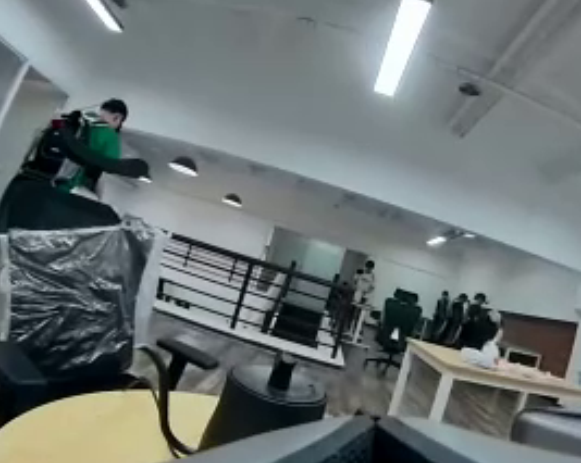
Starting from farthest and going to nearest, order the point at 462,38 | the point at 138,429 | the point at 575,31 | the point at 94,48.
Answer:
1. the point at 94,48
2. the point at 462,38
3. the point at 575,31
4. the point at 138,429

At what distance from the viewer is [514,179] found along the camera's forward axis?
3752 mm

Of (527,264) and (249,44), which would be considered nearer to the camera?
(249,44)

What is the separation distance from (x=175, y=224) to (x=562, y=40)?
233.69 inches

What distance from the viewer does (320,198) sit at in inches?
219.27

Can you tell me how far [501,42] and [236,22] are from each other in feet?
9.859

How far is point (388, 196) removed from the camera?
391.6cm

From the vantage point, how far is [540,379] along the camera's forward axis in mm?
1505

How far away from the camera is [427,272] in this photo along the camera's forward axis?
5198mm

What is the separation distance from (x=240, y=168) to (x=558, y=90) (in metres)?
4.858

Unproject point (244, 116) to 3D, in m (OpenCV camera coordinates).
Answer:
(-0.624, -1.500, 4.276)

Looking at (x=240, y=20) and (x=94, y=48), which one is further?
(x=94, y=48)

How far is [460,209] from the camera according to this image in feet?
12.454

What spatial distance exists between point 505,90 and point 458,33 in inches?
32.58

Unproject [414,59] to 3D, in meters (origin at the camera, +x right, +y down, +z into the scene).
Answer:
(1.261, -1.894, 3.166)

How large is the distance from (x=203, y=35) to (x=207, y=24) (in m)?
0.271

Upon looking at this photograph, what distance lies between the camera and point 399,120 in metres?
4.024

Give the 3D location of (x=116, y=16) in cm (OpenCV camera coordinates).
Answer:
(-194.9, -227.6, 315.0)

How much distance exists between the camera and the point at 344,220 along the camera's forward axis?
17.934ft

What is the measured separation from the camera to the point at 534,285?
4522mm

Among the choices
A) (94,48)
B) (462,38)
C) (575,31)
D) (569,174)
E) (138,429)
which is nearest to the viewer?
(138,429)

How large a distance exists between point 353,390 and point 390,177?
2551 millimetres
